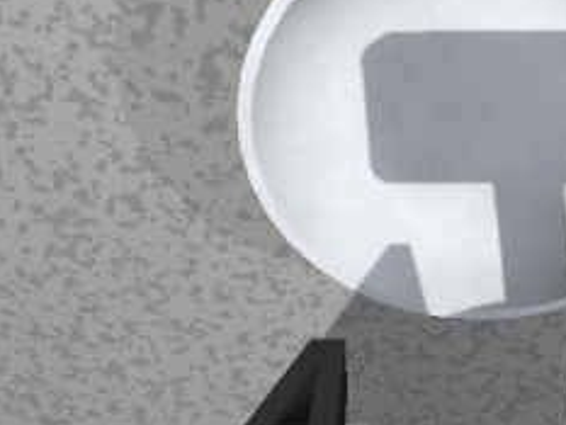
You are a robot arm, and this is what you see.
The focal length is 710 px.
**Give me the range from the camera to the bowl at [491, 103]. In cm, please.**
about 16.3 centimeters

**I need to know: is the spot at [234, 302] nearer the camera than the spot at [47, 88] is?**
no

**Can you tell how far the spot at [423, 183] is from the camera (cm)?**
about 18.1 centimeters

**How much distance lies between the bowl at [491, 103] and the spot at [423, 183], point to point (cm)?**
about 2.9 centimeters

**Need depth of the spot at [445, 105] from the camera. In cm, please.**
about 16.6 centimeters

**Based on this photo, what's the distance between the spot at [47, 88] and the spot at [234, 302] (cm)?**
about 8.3 centimeters

**Let me check the distance from the spot at [445, 105] to the spot at [457, 151]. In cm, please.**
about 1.4 centimeters

